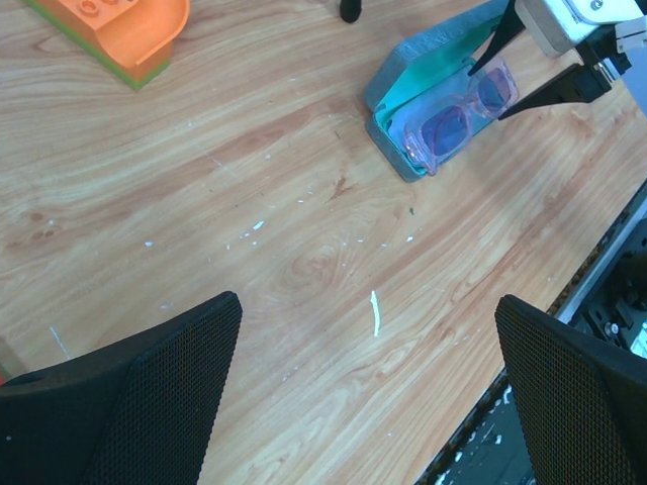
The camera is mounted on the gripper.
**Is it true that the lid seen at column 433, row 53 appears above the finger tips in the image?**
Yep

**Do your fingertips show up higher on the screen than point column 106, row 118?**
Nope

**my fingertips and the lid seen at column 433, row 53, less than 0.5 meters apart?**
Yep

